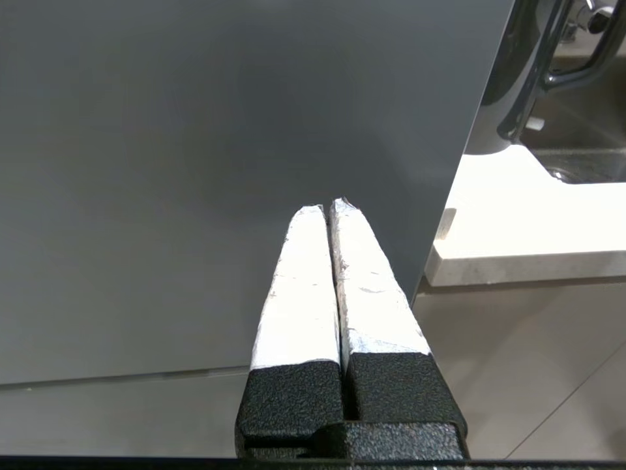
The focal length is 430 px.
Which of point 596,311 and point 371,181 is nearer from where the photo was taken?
point 371,181

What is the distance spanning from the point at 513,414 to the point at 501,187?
0.377 m

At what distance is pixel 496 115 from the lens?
49.1 cm

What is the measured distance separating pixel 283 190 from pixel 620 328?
510 mm

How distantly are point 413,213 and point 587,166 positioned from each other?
2.769 feet

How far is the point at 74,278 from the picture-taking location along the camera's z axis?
9.26 inches

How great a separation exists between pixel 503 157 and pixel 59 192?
48.8cm

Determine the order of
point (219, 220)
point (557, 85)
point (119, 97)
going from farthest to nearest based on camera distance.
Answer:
point (557, 85), point (219, 220), point (119, 97)

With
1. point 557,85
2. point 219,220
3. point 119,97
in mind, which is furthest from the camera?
point 557,85

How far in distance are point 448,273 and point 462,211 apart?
0.080 metres

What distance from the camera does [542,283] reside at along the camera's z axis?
0.446 m

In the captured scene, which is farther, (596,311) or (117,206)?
(596,311)

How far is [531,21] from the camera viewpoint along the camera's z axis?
1.393 ft

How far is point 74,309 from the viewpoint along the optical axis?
0.250 meters

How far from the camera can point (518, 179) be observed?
497mm

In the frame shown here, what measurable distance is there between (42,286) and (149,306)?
0.061 m

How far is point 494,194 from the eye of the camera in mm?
475

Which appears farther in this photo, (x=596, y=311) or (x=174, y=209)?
(x=596, y=311)

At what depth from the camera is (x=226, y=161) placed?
0.206 metres

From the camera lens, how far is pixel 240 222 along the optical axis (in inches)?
9.14

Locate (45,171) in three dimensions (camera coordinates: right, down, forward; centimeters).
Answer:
(-12.6, -3.0, 19.2)

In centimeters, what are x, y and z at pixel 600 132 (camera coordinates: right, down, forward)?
(59.7, -21.3, 91.0)

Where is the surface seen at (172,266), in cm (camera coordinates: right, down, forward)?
(-8.2, 1.8, 24.3)
